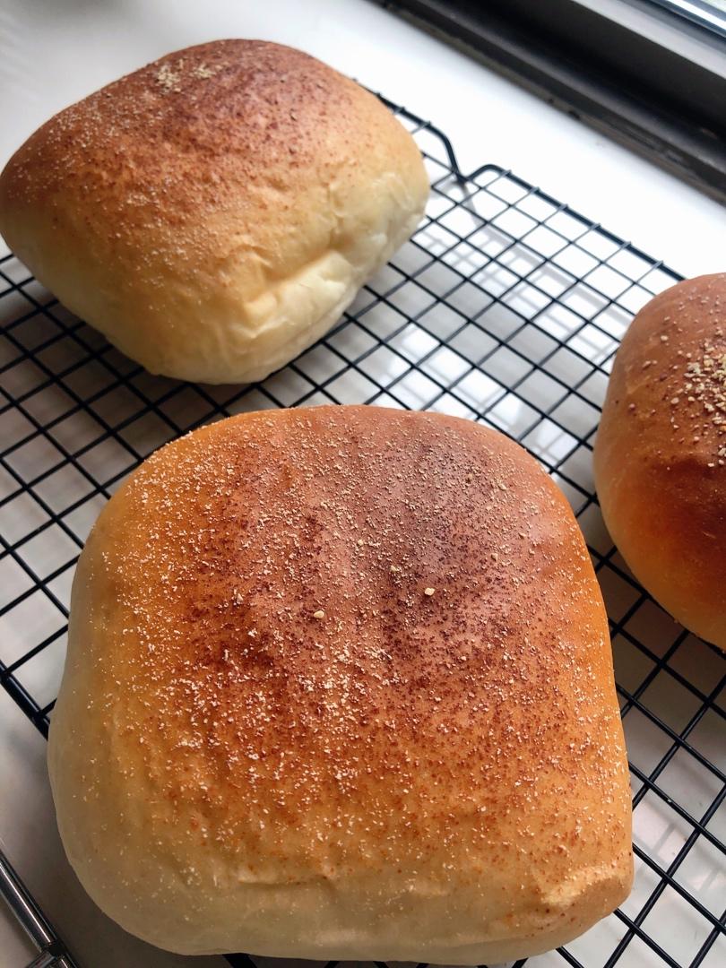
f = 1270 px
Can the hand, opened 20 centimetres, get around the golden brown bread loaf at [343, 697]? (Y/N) Y
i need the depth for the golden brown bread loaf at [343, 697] It's roughly 9.7 inches from the lens.
